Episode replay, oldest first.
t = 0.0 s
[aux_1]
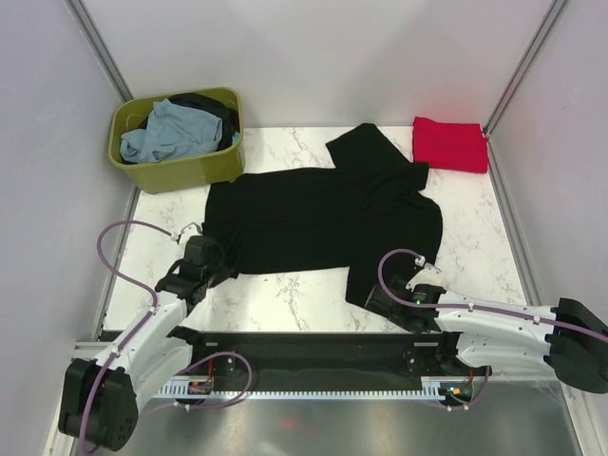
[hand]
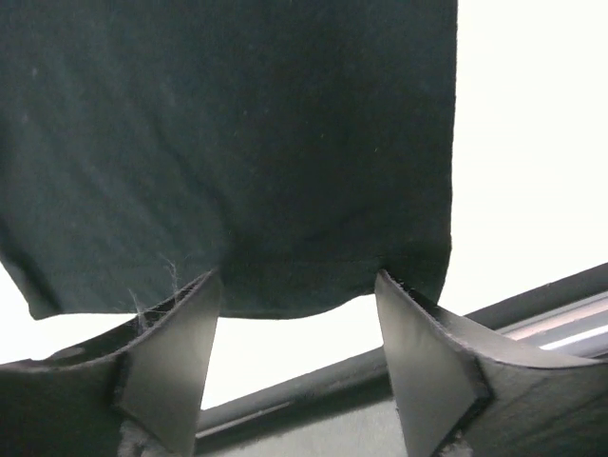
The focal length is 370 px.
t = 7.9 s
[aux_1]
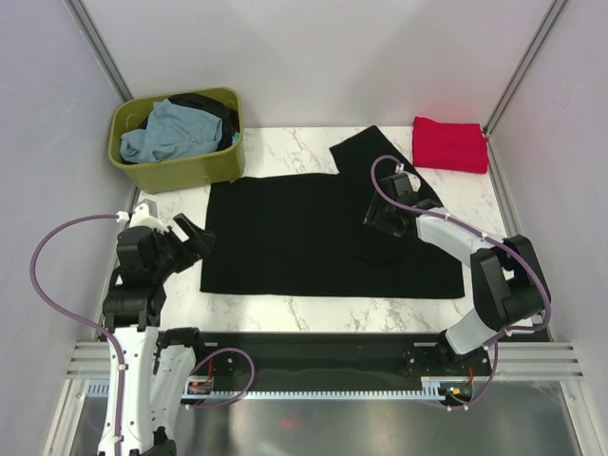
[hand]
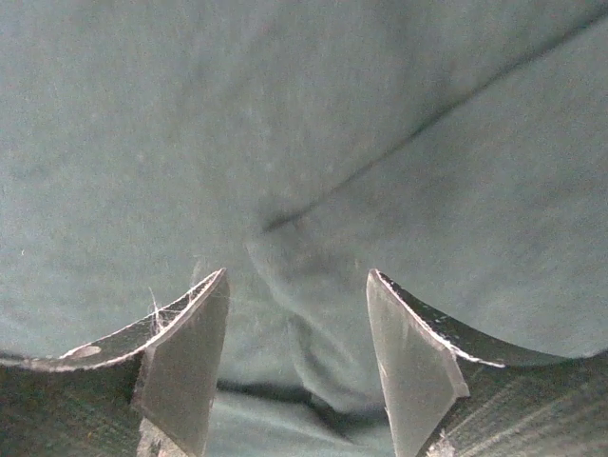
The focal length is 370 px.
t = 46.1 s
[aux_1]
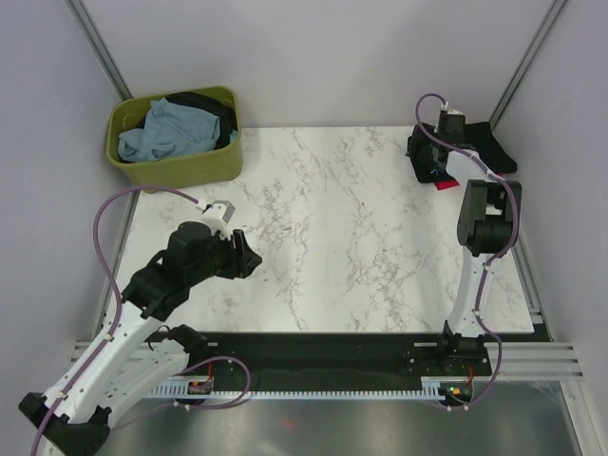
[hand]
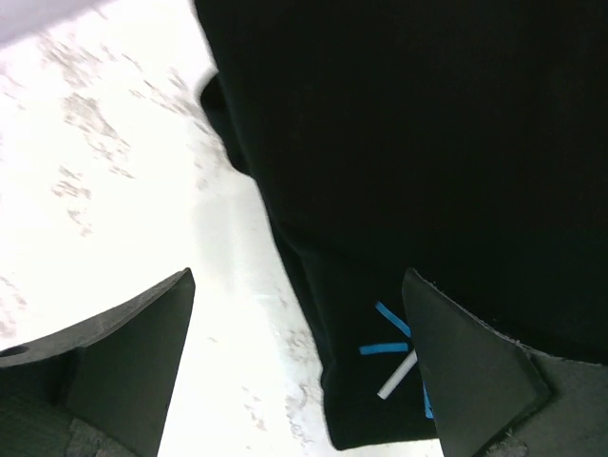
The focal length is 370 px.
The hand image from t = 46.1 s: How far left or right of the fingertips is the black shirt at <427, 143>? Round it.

2 inches right.

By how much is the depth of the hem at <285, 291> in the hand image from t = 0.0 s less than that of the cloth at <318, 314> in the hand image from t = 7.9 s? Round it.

2 inches.

